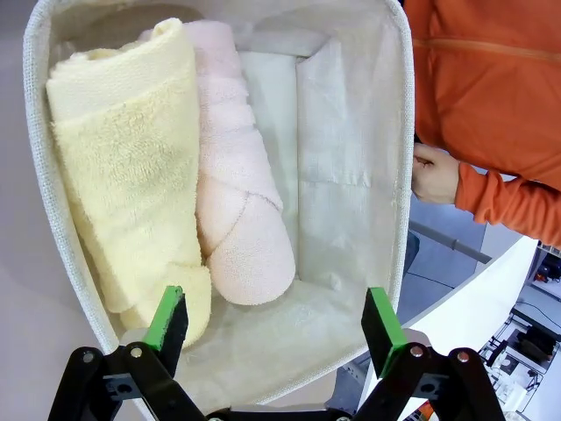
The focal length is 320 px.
Input: What is the depth value of the pink towel at (237, 201)? Tell me briefly.
Output: The pink towel at (237, 201) sits about 20.8cm away.
Input: Which of the two, the pale yellow towel at (123, 167) or the point at (533, 124), is further from the camera? Tell me briefly.
Output: The point at (533, 124) lies farther out.
Input: How far is the point at (513, 34) from where the picture was taken? Tell me briefly.
Output: Around 27.7cm.
